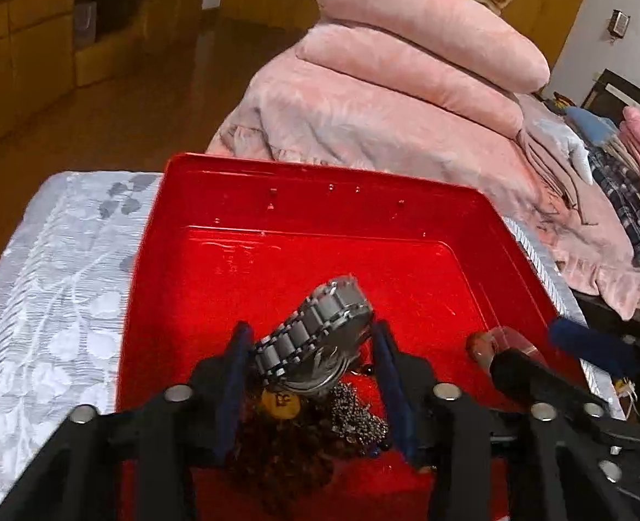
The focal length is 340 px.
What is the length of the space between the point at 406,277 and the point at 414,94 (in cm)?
65.8

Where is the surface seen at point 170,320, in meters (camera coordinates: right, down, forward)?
(-0.091, 0.038, 0.191)

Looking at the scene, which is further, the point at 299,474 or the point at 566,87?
the point at 566,87

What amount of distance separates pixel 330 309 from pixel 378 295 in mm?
155

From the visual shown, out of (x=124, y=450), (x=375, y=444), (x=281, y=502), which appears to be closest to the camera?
(x=124, y=450)

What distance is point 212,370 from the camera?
9.2 cm

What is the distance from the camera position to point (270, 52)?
7.115ft

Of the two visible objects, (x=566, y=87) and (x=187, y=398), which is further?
(x=566, y=87)

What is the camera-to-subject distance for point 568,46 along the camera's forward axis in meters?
2.034

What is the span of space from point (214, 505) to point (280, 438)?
0.052 meters

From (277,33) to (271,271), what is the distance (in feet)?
10.847

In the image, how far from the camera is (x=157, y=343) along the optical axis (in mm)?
165

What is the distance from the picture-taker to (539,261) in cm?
33.7

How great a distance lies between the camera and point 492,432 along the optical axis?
0.221 ft

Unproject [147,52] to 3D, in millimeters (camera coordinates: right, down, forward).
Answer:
(-1074, -1281, 1590)

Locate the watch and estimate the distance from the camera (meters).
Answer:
(320, 340), 0.100 meters

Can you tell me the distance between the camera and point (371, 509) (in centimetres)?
14.6

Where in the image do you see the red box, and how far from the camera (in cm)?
[312,192], 23.9 cm

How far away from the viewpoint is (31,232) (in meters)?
0.195
